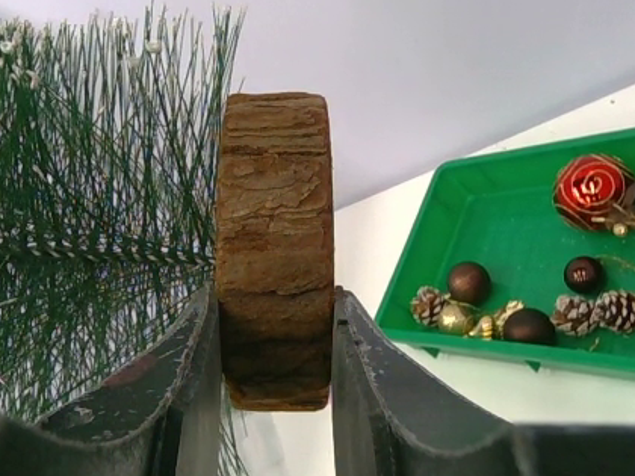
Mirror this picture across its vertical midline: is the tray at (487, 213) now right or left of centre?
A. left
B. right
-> A.
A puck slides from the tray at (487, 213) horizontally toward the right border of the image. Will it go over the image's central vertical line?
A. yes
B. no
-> B.
